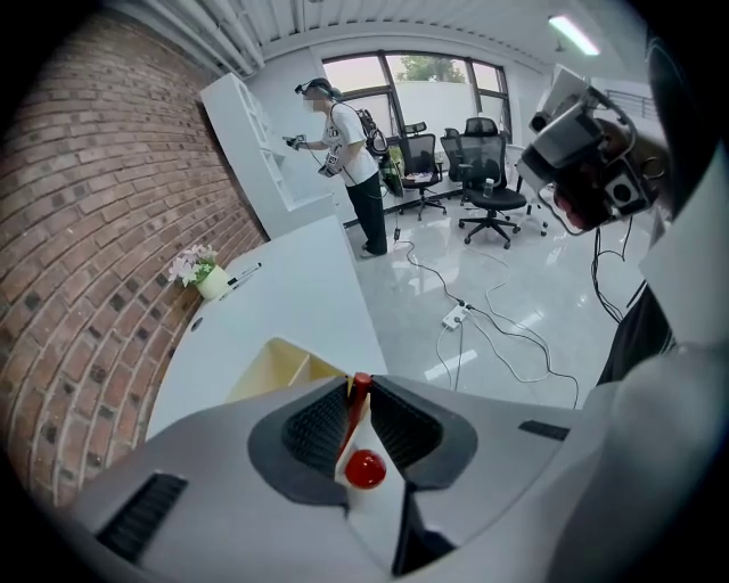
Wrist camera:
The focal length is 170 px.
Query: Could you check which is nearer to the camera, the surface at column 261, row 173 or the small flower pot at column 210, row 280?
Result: It's the small flower pot at column 210, row 280.
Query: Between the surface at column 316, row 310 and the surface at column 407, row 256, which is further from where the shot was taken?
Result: the surface at column 407, row 256
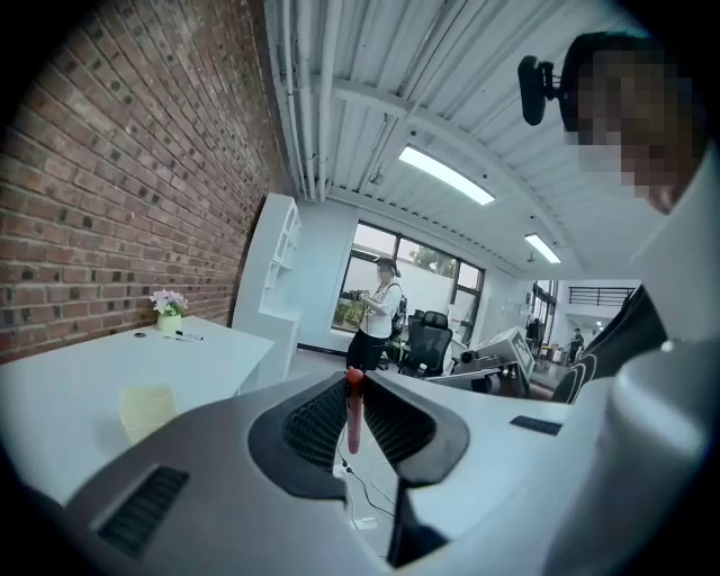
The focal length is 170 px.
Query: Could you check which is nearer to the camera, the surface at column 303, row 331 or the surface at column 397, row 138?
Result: It's the surface at column 397, row 138.
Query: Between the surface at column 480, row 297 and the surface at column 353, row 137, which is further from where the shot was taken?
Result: the surface at column 480, row 297
